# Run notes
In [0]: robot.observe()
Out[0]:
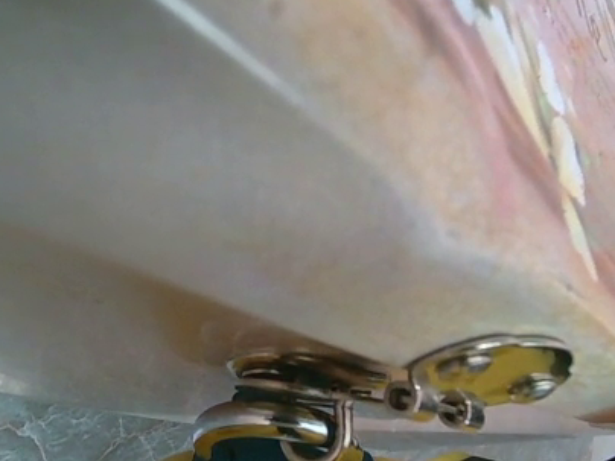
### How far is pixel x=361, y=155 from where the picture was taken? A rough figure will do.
around 4 cm

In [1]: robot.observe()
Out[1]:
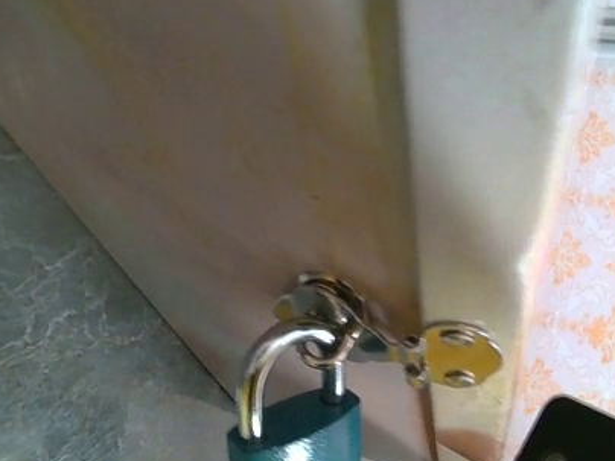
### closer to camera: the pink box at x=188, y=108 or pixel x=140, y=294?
the pink box at x=188, y=108

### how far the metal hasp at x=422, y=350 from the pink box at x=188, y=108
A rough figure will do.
around 5 cm

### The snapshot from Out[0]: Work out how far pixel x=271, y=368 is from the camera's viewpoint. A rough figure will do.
around 8 cm

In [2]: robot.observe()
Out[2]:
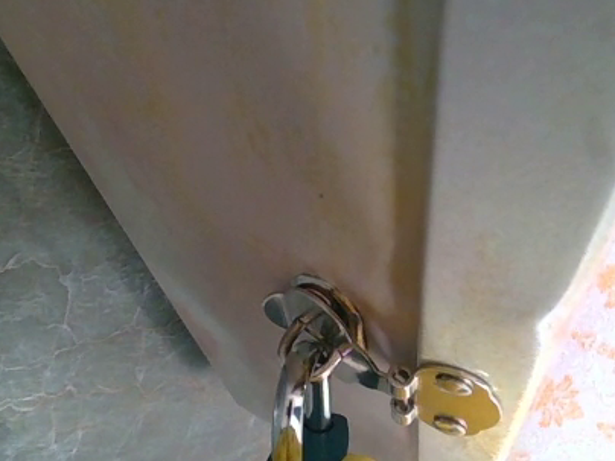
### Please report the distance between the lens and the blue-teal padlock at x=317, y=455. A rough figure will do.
around 8 cm

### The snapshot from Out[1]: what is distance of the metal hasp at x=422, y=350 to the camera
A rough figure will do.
around 10 cm

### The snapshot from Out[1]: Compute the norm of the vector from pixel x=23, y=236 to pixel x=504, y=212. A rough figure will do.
around 8 cm

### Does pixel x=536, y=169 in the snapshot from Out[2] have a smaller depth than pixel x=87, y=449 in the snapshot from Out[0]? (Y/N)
Y

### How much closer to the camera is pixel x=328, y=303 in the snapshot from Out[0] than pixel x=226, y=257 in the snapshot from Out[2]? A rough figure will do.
3 cm

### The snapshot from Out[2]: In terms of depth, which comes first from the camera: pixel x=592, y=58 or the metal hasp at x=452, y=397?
pixel x=592, y=58

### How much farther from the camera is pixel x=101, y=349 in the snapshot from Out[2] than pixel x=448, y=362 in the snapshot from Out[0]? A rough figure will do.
8 cm

